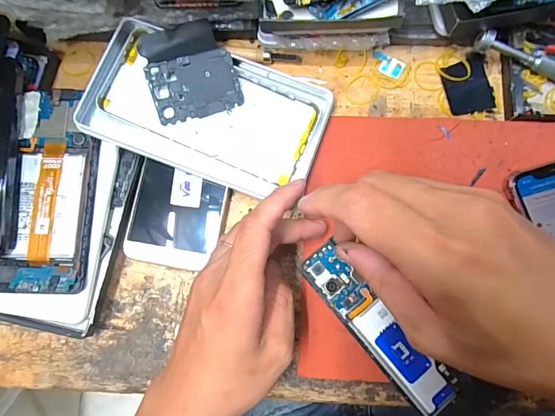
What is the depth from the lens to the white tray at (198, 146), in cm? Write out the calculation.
Edges: (93, 71), (315, 153)
Actual size across the view ≈ 18.5 cm
Size in pixels = √((315 − 93)² + (153 − 71)²) = 237 px
Focal length ≈ 370 px
Depth = focal length × actual size ÷ size in pixels = 370 × 18.5 ÷ 237 = 28.9 cm
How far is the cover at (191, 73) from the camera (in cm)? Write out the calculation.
Edges: (177, 26), (204, 117)
Actual size across the view ≈ 7.5 cm
Size in pixels = √((204 − 177)² + (117 − 26)²) = 95 px
Depth = focal length × actual size ÷ size in pixels = 370 × 7.5 ÷ 95 = 29.2 cm
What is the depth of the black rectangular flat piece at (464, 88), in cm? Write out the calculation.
Edges: (471, 52), (488, 112)
Actual size across the view ≈ 5.1 cm
Size in pixels = √((488 − 471)² + (112 − 52)²) = 62 px
Depth = focal length × actual size ÷ size in pixels = 370 × 5.1 ÷ 62 = 30.4 cm
